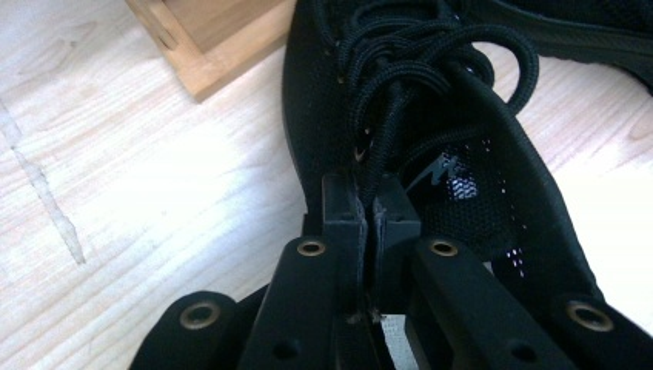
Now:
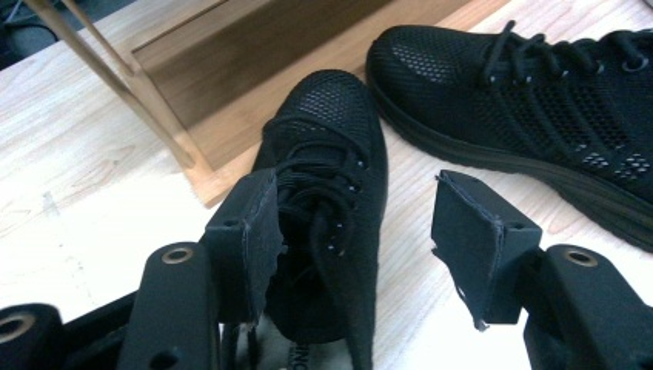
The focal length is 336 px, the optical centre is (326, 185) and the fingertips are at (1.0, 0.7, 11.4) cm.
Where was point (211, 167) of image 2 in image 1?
[199, 48]
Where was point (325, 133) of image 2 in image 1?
out of view
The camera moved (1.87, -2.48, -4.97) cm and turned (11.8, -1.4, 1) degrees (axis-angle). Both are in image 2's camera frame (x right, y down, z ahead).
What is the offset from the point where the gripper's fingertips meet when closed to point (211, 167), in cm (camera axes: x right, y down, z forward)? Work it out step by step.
Same point in image 1: (199, 48)
Lens distortion: small
Corrected for the turn = (199, 48) rotated by (-11.8, 1.4, -1) degrees = (214, 126)
Parallax in y = 126 − 167 = -41 px
Pixels from centre = 126 − 185 = -59 px
Depth = (focal length × move down − pixels from centre × move ahead) ÷ parallax = (336 × (-2.48) − (-59) × (-4.97)) ÷ (-41) = (-833.28 − 293.23) ÷ (-41) = -1126.51 ÷ (-41) = 27.5 cm
Right of the camera = (x − centre x) × depth ÷ focal length = (211 − 326) × 27.5 ÷ 336 = -9.4 cm
Down from the camera = (y − centre y) × depth ÷ focal length = (167 − 185) × 27.5 ÷ 336 = -1.5 cm
Offset = (right, down, depth) − fingertips = (-9.4, -1.5, 27.5) − (1.0, 0.7, 11.4) = (-10.4, -2.2, 16.1) cm
Between the fingers? no
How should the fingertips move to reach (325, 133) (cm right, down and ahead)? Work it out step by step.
Same point in image 1: out of view, so can't triangulate
Depth by eye ≈ 20.4 cm
Right of the camera = (x − centre x) × depth ÷ focal length = (325 − 326) × 20.4 ÷ 336 = -0.1 cm
Down from the camera = (y − centre y) × depth ÷ focal length = (133 − 185) × 20.4 ÷ 336 = -3.2 cm
Offset = (right, down, depth) − fingertips = (-0.1, -3.2, 20.4) − (1.0, 0.7, 11.4) = (-1.1, -3.9, 9.0) cm
Between the fingers? no
